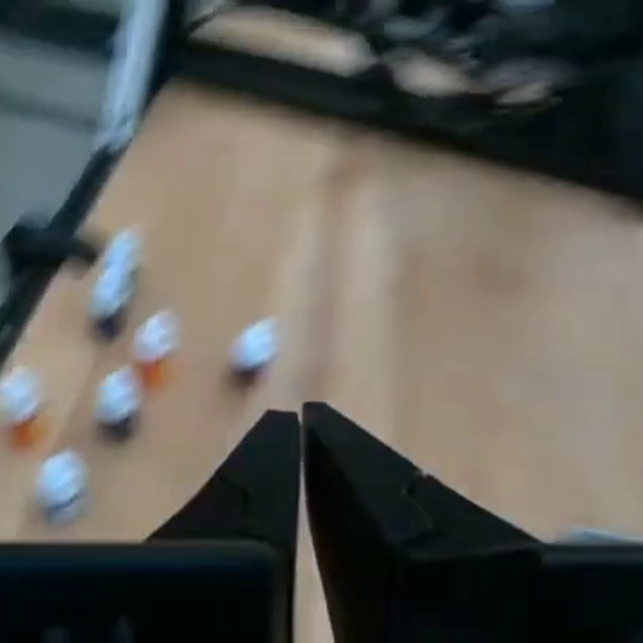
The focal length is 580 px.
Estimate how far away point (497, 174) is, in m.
0.511
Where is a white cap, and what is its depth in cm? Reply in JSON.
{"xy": [120, 392], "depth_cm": 27.5}
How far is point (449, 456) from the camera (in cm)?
32.7
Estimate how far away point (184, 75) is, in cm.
51.9
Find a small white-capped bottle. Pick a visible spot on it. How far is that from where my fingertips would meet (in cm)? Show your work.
Where the fingertips would meet: at (300, 421), depth ≈ 10.9 cm
Small white-capped bottle: at (59, 484), depth ≈ 24.8 cm
Forward = object depth − fingertip depth = 24.8 − 10.9 = 13.9 cm
Right of the fingertips ≈ -9.0 cm
Down from the fingertips ≈ 5.1 cm
Total distance = √(forward² + right² + down²) = √(13.9² + (-9.0)² + 5.1²) = 17.3 cm
